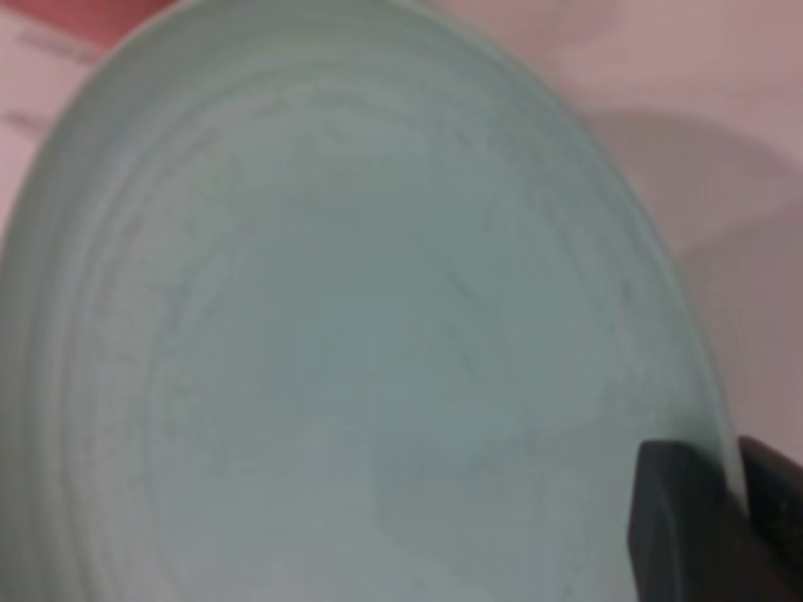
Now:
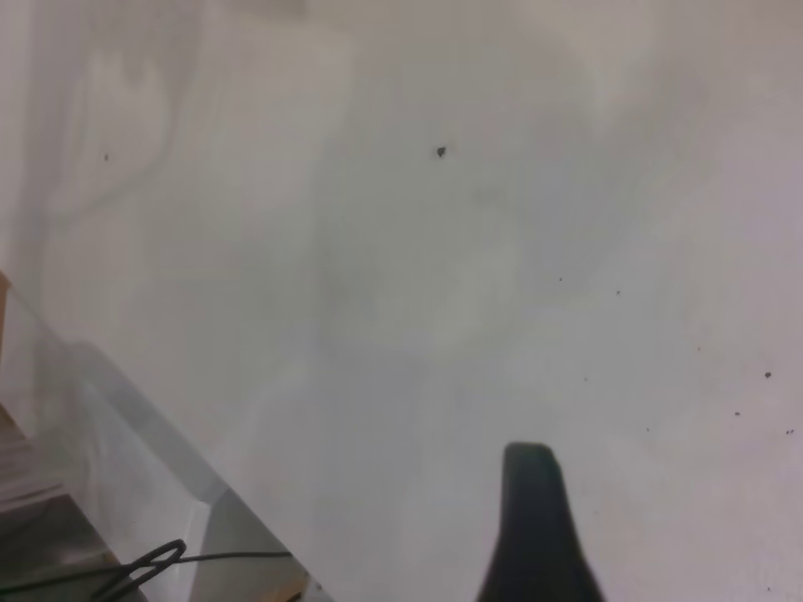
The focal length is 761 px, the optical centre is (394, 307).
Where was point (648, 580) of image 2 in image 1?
out of view
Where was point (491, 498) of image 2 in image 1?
out of view
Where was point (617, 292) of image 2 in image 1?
out of view
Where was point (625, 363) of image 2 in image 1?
out of view
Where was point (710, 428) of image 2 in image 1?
out of view
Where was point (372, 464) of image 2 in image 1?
out of view
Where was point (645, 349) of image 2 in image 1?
out of view
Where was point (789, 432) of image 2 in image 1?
out of view
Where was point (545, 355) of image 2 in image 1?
out of view
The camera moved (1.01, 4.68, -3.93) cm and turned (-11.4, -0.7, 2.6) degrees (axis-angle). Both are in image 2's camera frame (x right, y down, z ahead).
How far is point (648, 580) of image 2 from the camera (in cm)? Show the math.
Same point in image 1: out of view, so can't triangulate
Depth ≈ 27.8 cm
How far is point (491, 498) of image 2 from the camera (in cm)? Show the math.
Same point in image 1: out of view, so can't triangulate
Depth ≈ 32.2 cm
